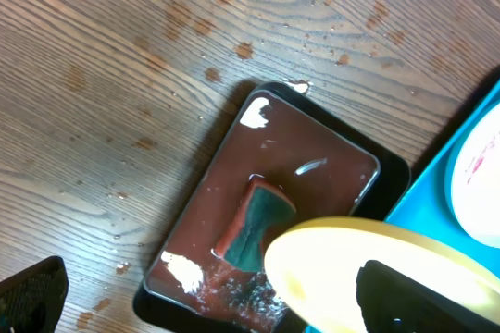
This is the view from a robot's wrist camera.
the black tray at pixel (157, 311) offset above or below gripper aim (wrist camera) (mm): 215 down
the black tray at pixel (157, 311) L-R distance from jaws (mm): 61 to the left
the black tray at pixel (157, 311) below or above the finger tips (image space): below
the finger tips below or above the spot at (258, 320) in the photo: above
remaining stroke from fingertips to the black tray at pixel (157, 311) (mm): 155
